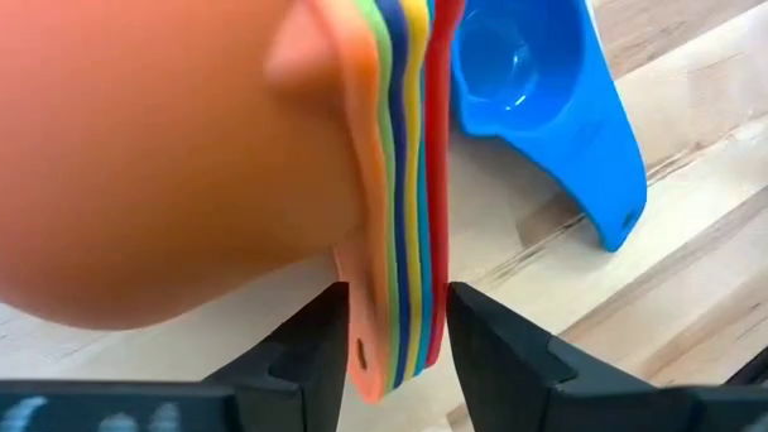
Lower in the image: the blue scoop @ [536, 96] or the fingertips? the fingertips
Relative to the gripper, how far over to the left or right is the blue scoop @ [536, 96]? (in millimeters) right by 46 millimeters
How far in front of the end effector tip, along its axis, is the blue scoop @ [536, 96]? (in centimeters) 4.7 centimeters
